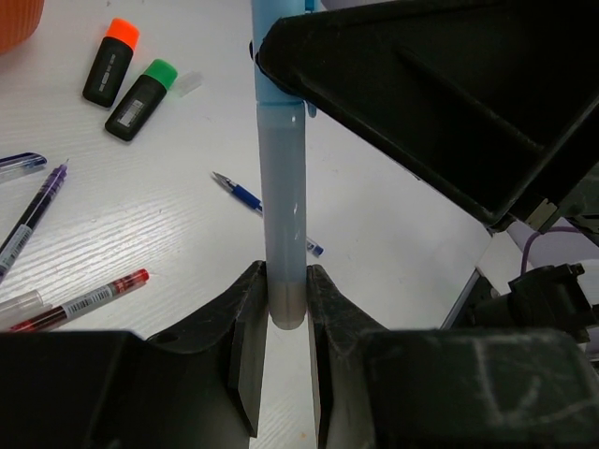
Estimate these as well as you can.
between pixel x=83, y=21 and pixel x=69, y=291 which is further from camera

pixel x=83, y=21

Quick one: pixel x=380, y=98 or pixel x=154, y=79, which is farther out from the camera?

pixel x=154, y=79

Which is nearer in depth, pixel x=443, y=188 or pixel x=370, y=304?

pixel x=443, y=188

From where this photo was taken, how far away is pixel x=368, y=107?

9.6 centimeters

